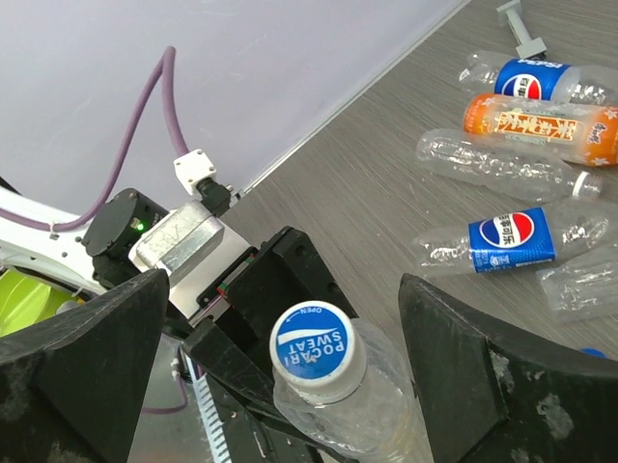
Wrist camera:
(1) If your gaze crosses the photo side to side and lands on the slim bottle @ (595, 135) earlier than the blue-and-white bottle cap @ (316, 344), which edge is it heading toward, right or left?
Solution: left
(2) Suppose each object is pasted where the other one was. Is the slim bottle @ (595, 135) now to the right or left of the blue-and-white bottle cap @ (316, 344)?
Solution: left
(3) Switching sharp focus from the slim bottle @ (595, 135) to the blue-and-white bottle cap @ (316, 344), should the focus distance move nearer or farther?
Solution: nearer
